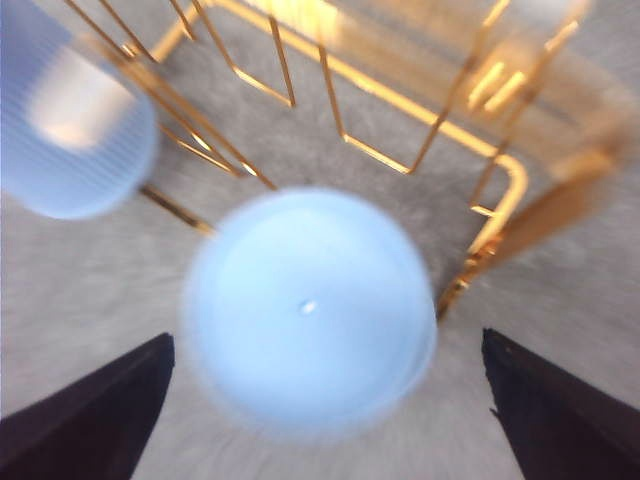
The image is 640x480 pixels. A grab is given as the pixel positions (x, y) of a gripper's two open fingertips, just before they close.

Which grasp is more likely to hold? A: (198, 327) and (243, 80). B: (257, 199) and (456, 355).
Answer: B

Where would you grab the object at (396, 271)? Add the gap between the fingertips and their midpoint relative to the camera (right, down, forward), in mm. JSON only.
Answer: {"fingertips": [[294, 451], [349, 178]], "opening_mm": 79, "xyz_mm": [-2, 20, 131]}

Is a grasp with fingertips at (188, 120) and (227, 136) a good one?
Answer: No

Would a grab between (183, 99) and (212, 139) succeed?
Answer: No

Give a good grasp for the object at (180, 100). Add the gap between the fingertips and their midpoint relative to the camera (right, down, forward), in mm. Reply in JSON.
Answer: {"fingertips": [[190, 142], [222, 111]], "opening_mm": 26, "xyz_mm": [-72, -66, 268]}

